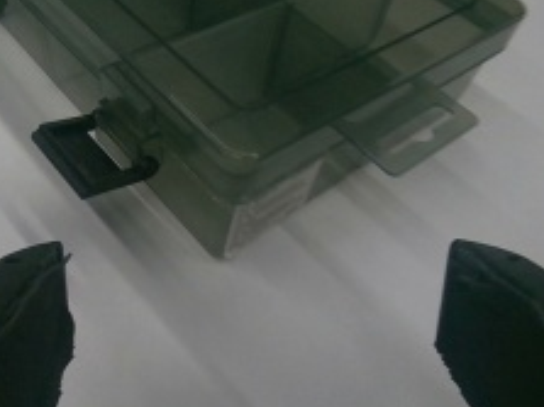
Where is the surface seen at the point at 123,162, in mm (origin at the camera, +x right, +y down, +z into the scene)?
(-43, -12, 152)

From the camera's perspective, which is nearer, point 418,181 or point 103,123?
point 103,123

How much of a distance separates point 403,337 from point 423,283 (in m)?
0.022

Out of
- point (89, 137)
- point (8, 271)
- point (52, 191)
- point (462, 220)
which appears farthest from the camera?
point (462, 220)

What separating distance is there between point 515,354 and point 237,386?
0.264 ft

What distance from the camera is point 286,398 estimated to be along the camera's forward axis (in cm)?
14.2

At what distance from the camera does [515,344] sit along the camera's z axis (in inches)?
3.13

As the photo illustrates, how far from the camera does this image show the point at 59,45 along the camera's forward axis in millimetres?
169

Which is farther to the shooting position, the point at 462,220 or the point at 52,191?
the point at 462,220

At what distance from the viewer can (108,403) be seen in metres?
0.130

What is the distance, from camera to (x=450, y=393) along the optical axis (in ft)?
0.504

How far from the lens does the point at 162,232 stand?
16.6cm

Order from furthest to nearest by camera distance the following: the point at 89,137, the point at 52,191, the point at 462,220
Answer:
the point at 462,220
the point at 52,191
the point at 89,137

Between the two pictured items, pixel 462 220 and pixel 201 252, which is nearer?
pixel 201 252

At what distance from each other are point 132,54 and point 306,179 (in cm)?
6.1

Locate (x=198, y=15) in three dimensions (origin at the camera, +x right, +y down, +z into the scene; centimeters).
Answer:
(-3.0, -7.6, 21.7)

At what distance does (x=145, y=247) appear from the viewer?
0.161 meters

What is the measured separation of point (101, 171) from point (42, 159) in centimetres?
4.4

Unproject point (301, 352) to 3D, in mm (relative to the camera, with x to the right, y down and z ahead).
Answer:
(8, 43, 151)

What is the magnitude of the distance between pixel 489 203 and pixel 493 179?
0.043 feet

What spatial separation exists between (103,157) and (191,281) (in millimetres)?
45

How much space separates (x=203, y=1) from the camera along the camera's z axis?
210 millimetres

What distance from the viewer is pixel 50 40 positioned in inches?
6.84
